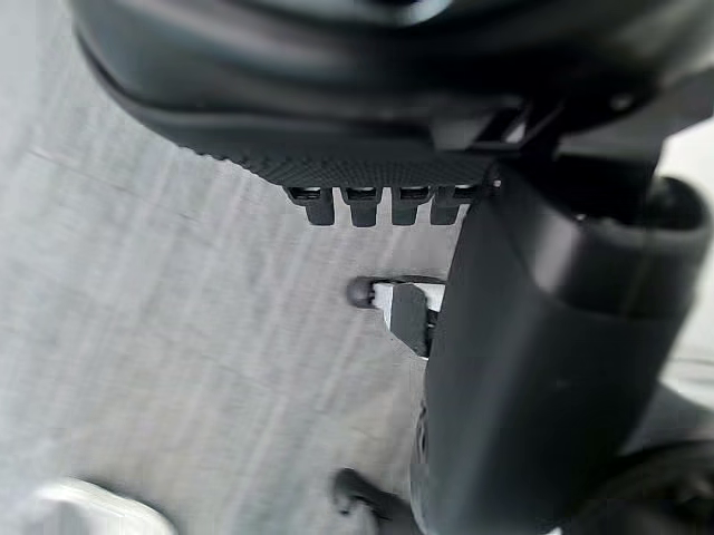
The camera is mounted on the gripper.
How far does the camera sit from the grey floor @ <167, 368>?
0.655 meters
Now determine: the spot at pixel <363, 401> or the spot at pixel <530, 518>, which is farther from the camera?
The spot at pixel <363, 401>
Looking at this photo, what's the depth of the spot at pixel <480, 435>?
0.060 meters
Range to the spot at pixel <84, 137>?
0.669 meters
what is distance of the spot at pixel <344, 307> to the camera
0.629 meters
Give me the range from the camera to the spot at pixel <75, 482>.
0.688 meters
